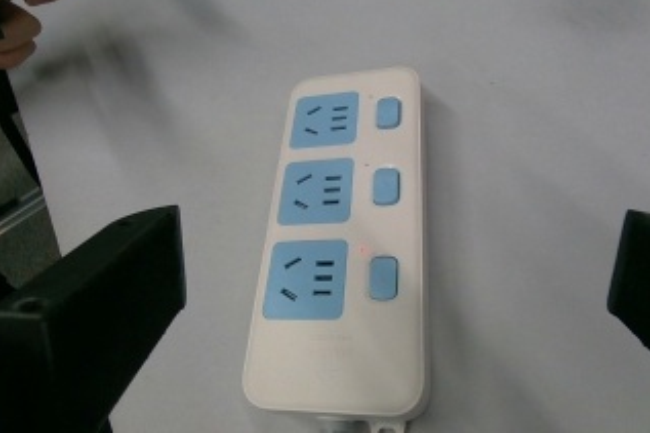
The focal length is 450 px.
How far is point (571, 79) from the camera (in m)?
0.242
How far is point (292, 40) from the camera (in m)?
0.316
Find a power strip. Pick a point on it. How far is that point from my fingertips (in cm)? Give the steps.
Where the fingertips would meet: pixel (385, 212), depth ≈ 11.2 cm
Power strip: pixel (343, 239), depth ≈ 19.2 cm
Ahead = object depth - fingertip depth = 19.2 - 11.2 = 8.0 cm
Right of the fingertips ≈ -1.2 cm
Down from the fingertips ≈ 1.6 cm
Total distance = sqrt(ahead^2 + right^2 + down^2) = sqrt(8.0^2 + (-1.2)^2 + 1.6^2) = 8.2 cm
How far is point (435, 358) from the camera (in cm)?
18.7
